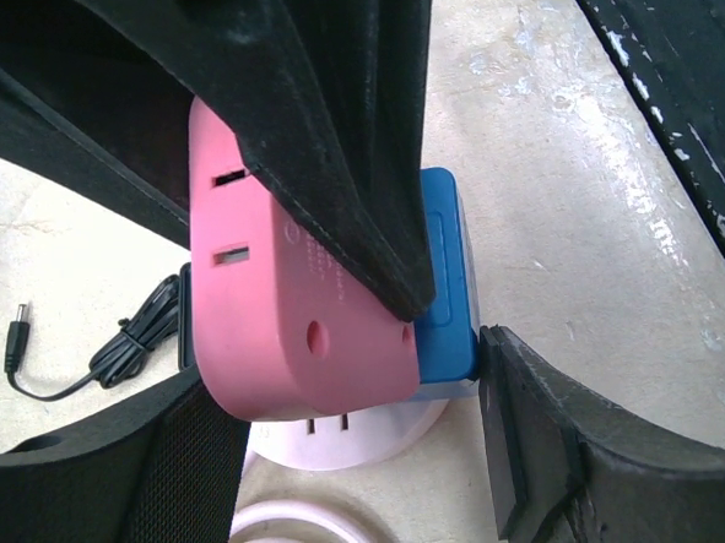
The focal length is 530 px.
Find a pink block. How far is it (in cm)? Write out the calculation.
Location: (304, 349)
Edge pixels: (195, 348), (313, 239)
Size in pixels = sqrt((313 - 195)**2 + (348 - 239)**2) = 161 px
Real size ~ 2.4 cm
Depth = focal length * real size / size in pixels = 530 * 2.4 / 161 = 7.9 cm
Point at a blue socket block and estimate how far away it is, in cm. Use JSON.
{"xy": [445, 327], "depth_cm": 13.1}
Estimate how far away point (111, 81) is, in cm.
7.4
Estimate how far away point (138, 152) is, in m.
0.077
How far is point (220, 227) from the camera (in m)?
0.080
